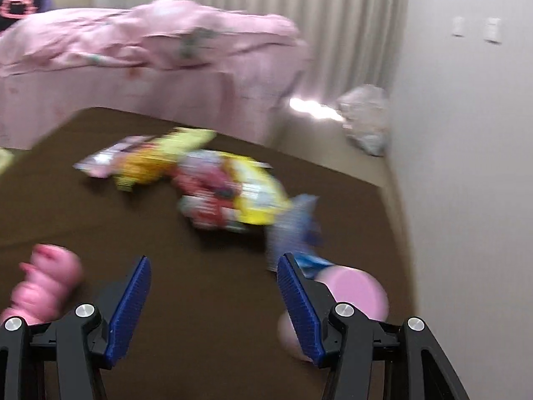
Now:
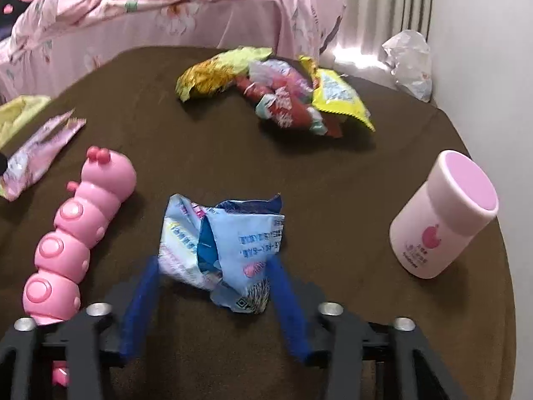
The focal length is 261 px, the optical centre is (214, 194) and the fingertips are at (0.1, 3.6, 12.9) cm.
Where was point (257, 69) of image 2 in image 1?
[190, 162]
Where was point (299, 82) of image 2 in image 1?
[226, 179]
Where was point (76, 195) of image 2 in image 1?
[29, 280]
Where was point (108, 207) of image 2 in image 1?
[61, 294]
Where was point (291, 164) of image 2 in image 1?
[208, 259]
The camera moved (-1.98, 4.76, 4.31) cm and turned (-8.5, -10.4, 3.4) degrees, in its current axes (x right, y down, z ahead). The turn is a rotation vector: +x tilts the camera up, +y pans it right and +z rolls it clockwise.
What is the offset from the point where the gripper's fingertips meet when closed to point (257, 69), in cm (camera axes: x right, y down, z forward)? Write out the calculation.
In image 1: (190, 162)
Lens distortion: too large to triangulate
Depth by eye ~ 24.9 cm
Right of the camera ~ 4.5 cm
Down from the camera ~ -13.1 cm
From the fingertips = (right, down, depth) - fingertips = (4.5, -13.1, 24.9) - (0.1, 3.6, 12.9) = (4.4, -16.7, 12.0) cm
Would closing now pinch that exact spot? no
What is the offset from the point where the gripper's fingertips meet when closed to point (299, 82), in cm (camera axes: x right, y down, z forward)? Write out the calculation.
In image 1: (226, 179)
Lens distortion: too large to triangulate
Depth by eye ~ 22.3 cm
Right of the camera ~ 8.1 cm
Down from the camera ~ -10.6 cm
From the fingertips = (right, down, depth) - fingertips = (8.1, -10.6, 22.3) - (0.1, 3.6, 12.9) = (8.0, -14.2, 9.4) cm
Would closing now pinch that exact spot? no
